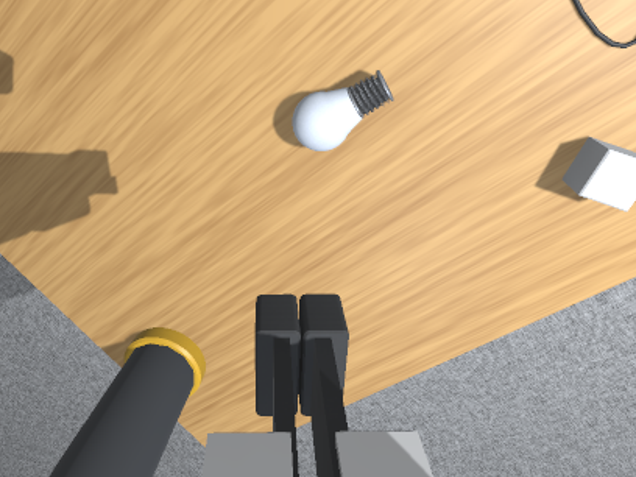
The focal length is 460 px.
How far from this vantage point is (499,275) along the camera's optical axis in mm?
424

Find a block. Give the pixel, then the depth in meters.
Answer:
(608, 173), 0.339 meters

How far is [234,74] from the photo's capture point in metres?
0.367

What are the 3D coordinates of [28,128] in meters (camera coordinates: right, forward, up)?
(-0.270, 0.407, 0.103)

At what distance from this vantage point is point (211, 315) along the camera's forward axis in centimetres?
48.1

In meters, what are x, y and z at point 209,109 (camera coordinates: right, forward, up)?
(-0.093, 0.382, 0.109)

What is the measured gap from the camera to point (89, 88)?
15.10 inches

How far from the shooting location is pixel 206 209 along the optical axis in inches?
16.74

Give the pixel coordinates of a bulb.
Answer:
(337, 113)

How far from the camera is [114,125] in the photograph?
39.7 cm

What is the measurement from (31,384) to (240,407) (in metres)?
1.571

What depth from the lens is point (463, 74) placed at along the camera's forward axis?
351 mm

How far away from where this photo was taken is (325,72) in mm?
360
